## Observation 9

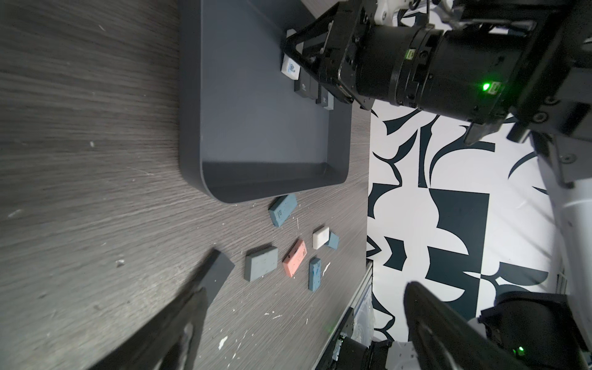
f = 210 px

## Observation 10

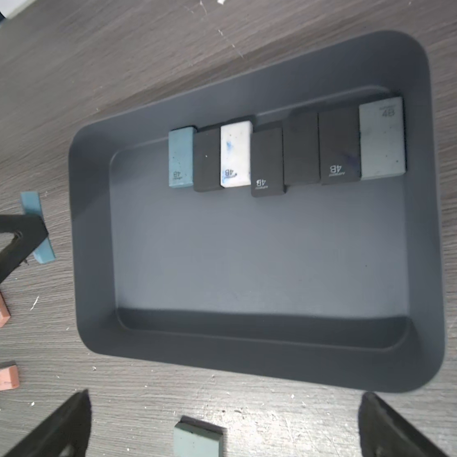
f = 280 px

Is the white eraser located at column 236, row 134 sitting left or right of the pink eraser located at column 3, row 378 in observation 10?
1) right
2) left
1)
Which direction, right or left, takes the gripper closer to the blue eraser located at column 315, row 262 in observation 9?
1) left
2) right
2)
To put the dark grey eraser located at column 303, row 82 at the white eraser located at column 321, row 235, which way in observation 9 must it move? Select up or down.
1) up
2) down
2)
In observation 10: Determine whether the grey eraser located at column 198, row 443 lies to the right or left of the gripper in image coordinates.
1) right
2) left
2)
